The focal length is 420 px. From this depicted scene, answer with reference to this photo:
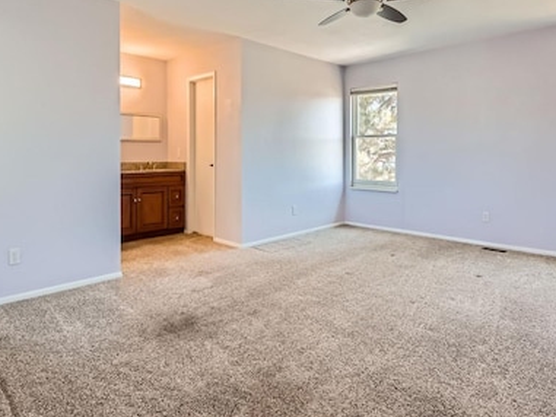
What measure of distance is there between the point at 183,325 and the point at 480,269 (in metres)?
2.77

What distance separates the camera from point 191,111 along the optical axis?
223 inches

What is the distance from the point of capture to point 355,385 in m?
2.16

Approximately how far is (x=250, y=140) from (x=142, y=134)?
1.79m

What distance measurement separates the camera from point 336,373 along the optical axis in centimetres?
227

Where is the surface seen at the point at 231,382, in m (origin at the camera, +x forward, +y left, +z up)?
(2.22, 0.22, -0.84)

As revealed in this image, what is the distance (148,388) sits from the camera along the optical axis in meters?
2.20

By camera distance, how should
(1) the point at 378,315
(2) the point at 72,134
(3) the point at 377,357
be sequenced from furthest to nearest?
(2) the point at 72,134, (1) the point at 378,315, (3) the point at 377,357

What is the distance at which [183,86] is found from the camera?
5.73m

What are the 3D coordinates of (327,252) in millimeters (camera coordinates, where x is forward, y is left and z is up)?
(4720, -565, -461)

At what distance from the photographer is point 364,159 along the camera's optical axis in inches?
244

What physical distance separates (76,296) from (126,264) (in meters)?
0.92

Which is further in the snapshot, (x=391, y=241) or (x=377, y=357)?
(x=391, y=241)

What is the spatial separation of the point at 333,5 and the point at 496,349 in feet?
9.84

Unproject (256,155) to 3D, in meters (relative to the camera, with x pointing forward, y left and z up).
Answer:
(5.06, 0.25, 0.67)

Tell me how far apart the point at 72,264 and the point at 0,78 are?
1.55 m

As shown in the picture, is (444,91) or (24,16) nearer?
(24,16)

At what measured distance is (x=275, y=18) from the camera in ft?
13.0

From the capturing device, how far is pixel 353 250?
15.8 ft

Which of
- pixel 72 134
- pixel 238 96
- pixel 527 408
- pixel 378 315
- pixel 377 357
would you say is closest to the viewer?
pixel 527 408

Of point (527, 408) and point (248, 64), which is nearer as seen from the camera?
point (527, 408)

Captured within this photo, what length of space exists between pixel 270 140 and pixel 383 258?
197 centimetres

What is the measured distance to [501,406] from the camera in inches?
76.7
